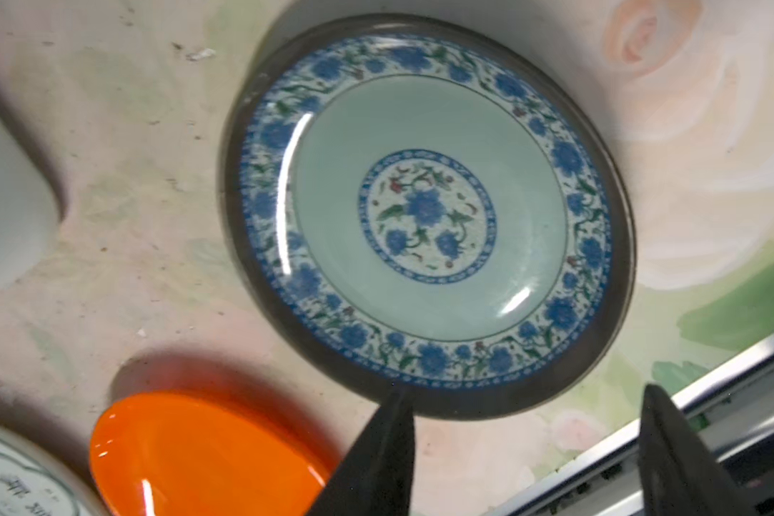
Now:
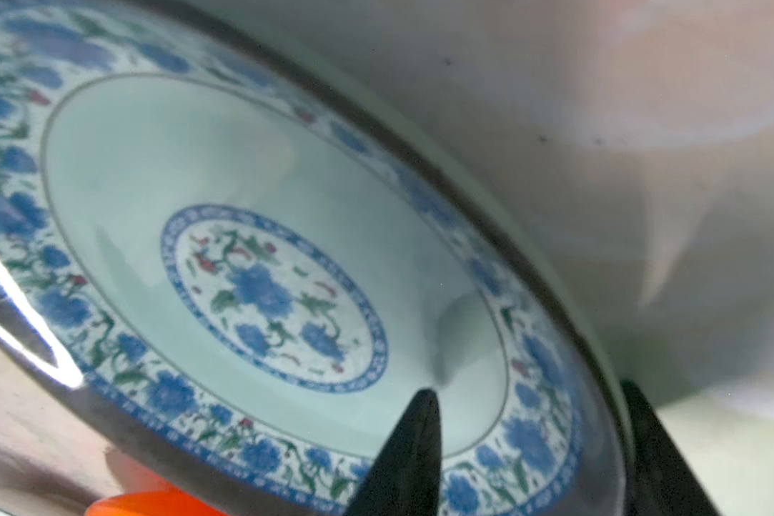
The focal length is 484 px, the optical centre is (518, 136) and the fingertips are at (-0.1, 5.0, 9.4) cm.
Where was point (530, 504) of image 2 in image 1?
[552, 354]
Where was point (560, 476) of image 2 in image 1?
[579, 327]
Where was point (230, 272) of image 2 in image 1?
[410, 193]
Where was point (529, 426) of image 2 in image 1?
[564, 301]
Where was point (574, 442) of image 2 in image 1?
[596, 300]
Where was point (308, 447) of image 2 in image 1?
[390, 331]
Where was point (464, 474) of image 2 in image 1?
[505, 345]
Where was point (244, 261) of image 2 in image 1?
[425, 186]
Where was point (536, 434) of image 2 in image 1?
[567, 305]
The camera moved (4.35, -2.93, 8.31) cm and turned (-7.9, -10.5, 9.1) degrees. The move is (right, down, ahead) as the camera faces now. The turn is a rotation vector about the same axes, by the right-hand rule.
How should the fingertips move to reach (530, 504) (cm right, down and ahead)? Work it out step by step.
Same point in image 1: (552, 354)
Lens distortion: small
With the camera's turn undone = (552, 354) rotated by (7.9, 10.5, -9.1) degrees = (668, 269)
Shift in y = 269 - 504 = -235 px
Pixels from centre = 269 - 136 = 133 px
Depth = (focal length · move down - pixels from centre · move ahead) / shift = (484 · (-2.93) - 133 · 8.31) / (-235) = (-1418.12 - 1105.23) / (-235) = -2523.35 / (-235) = 10.7 cm
Right of the camera ≈ 0.2 cm
Down from the camera ≈ 7.6 cm
Offset = (right, down, depth) - fingertips = (0.2, 7.6, 10.7) - (-0.1, 5.0, 9.4) = (0.3, 2.6, 1.3) cm
If I closed now, would that point be between the fingertips? no
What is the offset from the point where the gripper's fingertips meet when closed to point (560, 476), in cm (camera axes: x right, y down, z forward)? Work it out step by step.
Same point in image 1: (579, 327)
Lens distortion: small
With the camera's turn undone = (579, 327) rotated by (7.9, 10.5, -9.1) degrees = (692, 241)
Shift in y = 241 - 476 = -235 px
Pixels from centre = 241 - 136 = 105 px
Depth = (focal length · move down - pixels from centre · move ahead) / shift = (484 · (-2.93) - 105 · 8.31) / (-235) = (-1418.12 - 872.55) / (-235) = -2290.67 / (-235) = 9.7 cm
Right of the camera ≈ 0.8 cm
Down from the camera ≈ 6.4 cm
Offset = (right, down, depth) - fingertips = (0.8, 6.4, 9.7) - (-0.1, 5.0, 9.4) = (0.9, 1.4, 0.3) cm
If I closed now, would that point be between the fingertips? maybe
